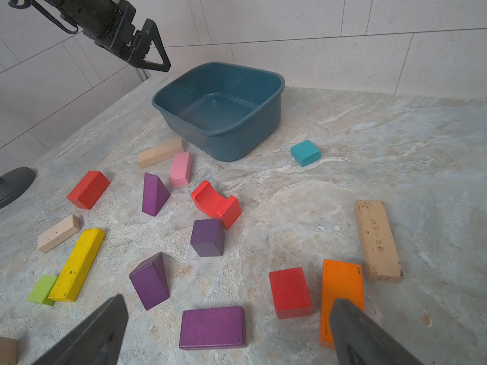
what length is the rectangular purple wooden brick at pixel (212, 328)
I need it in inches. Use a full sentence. In real life, the rectangular purple wooden brick at pixel (212, 328) is about 2.4 in long.
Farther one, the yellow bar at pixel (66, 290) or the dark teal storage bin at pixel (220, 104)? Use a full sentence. As for the yellow bar at pixel (66, 290) and the dark teal storage bin at pixel (220, 104), the farther away is the dark teal storage bin.
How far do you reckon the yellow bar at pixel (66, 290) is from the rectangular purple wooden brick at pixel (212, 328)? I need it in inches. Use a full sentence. The actual distance between the yellow bar at pixel (66, 290) and the rectangular purple wooden brick at pixel (212, 328) is close to 7.7 in.
